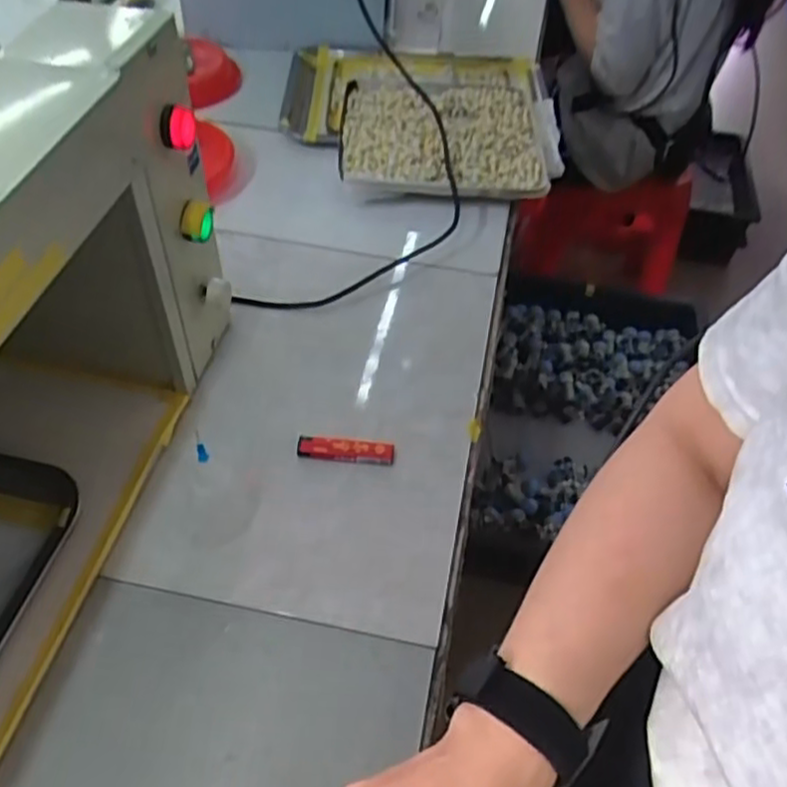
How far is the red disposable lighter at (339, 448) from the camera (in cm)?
59.6
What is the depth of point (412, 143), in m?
0.880
